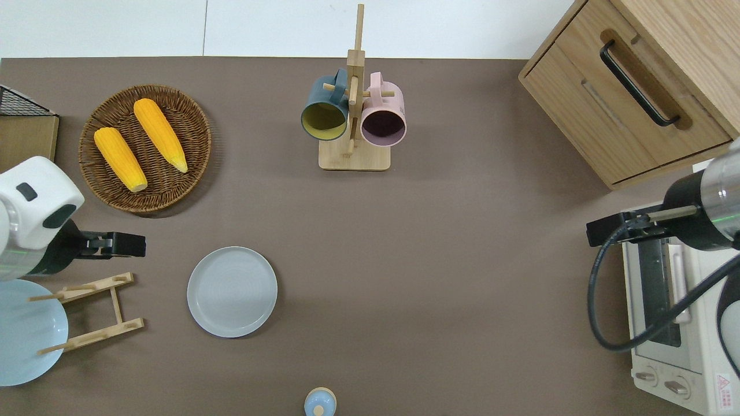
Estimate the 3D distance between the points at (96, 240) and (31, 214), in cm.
10.4
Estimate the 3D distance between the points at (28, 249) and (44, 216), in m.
0.035
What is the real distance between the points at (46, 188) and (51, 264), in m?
0.095
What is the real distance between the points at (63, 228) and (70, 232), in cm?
1.0
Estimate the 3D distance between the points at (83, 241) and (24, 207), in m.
0.096
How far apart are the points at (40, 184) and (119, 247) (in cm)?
12.0
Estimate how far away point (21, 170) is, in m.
0.395
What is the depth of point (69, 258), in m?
0.453
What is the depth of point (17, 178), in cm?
39.2
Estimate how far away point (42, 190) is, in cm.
39.2
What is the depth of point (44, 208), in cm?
38.7
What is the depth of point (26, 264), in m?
0.395
